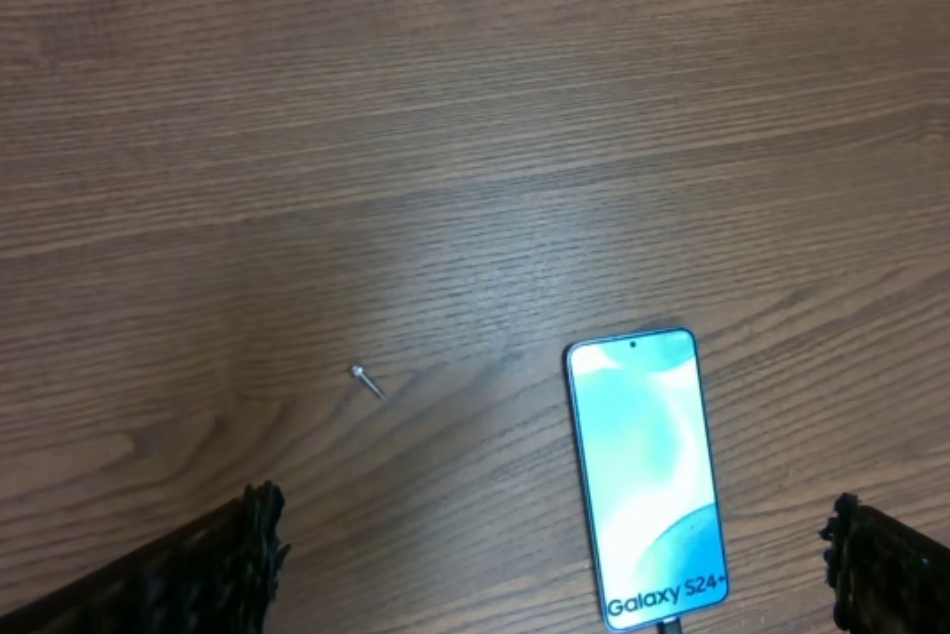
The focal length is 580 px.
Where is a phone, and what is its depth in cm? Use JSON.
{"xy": [632, 373], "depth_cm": 31.5}
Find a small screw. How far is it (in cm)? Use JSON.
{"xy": [356, 368], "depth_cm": 29.0}
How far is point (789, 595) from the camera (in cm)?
34.6
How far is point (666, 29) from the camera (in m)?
0.337
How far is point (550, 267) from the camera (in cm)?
31.6
